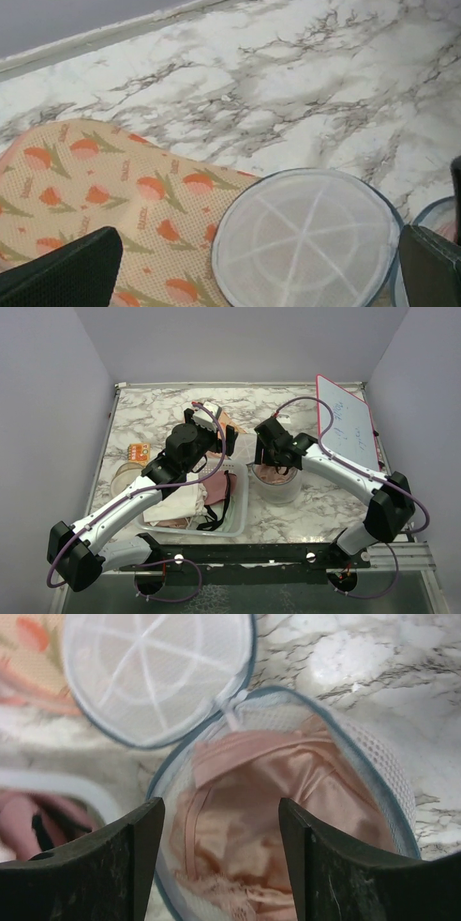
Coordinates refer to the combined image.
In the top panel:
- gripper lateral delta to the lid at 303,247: Right: 2.7 cm.
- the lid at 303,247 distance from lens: 38.9 cm.
